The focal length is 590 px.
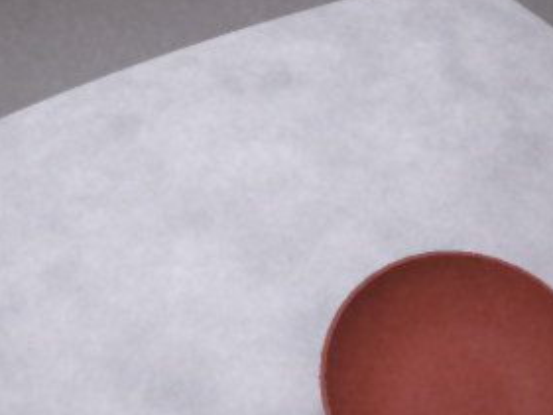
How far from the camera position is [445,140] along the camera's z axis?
1.549 feet

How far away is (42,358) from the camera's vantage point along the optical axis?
342 millimetres

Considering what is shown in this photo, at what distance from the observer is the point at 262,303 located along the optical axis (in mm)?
372

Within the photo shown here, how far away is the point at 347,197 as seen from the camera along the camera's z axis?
16.93 inches

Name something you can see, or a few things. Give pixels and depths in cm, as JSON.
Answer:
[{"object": "bowl", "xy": [465, 390], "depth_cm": 33.0}]

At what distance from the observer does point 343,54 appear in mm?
545

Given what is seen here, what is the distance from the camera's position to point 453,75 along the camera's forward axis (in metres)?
0.53

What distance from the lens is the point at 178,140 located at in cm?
46.6

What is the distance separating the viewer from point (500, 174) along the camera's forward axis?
0.45 meters
